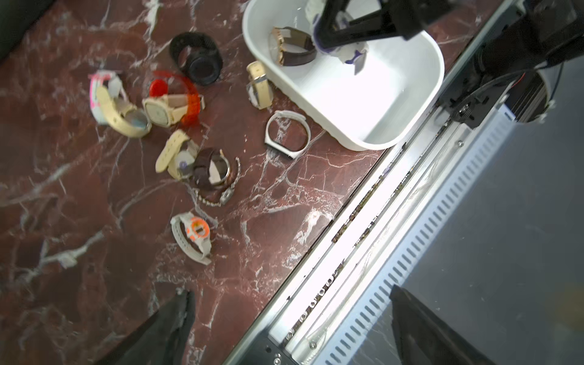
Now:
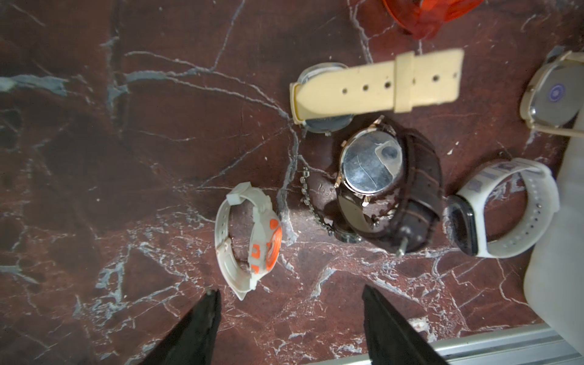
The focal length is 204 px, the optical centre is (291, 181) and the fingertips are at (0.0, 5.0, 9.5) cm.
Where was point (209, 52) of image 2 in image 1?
[140, 181]
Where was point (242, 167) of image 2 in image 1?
[175, 211]
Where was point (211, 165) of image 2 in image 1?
[163, 220]
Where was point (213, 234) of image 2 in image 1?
[180, 246]
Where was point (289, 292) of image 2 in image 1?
[235, 250]
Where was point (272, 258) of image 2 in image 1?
[205, 233]
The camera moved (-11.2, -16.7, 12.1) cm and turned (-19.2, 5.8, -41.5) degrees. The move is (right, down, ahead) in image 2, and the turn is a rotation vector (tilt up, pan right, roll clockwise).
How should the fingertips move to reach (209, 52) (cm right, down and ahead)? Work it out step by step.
In image 1: (140, 181)
Lens distortion: small, but non-square pixels can throw off triangulation
Estimated depth ≈ 11.2 cm
Right of the camera ≈ -4.5 cm
Down from the camera ≈ -6.7 cm
Offset = (right, down, depth) - fingertips = (-4.5, -6.7, 11.2) - (0.0, 5.0, 9.5) = (-4.5, -11.7, 1.7) cm
Would closing now pinch that exact spot? no
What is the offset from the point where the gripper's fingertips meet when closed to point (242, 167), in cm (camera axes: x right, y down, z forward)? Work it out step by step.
In image 1: (175, 211)
Lens distortion: small
With the camera's turn undone = (175, 211) rotated by (19.2, -5.8, 41.5) degrees = (173, 41)
Disparity in y = 41 - 167 = -126 px
Pixels from centre = 41 - 181 = -140 px
Depth = (focal length * move down - pixels from centre * move ahead) / disparity = (204 * (-16.7) - (-140) * 12.1) / (-126) = (-3406.8 - (-1694)) / (-126) = -1712.8 / (-126) = 13.6 cm
Right of the camera = (x - centre x) * depth / focal length = (242 - 291) * 13.6 / 204 = -3.3 cm
Down from the camera = (y - centre y) * depth / focal length = (167 - 181) * 13.6 / 204 = -0.9 cm
Offset = (right, down, depth) - fingertips = (-3.3, -0.9, 13.6) - (0.0, 5.0, 9.5) = (-3.3, -5.9, 4.1) cm
Would closing now pinch that exact spot? no
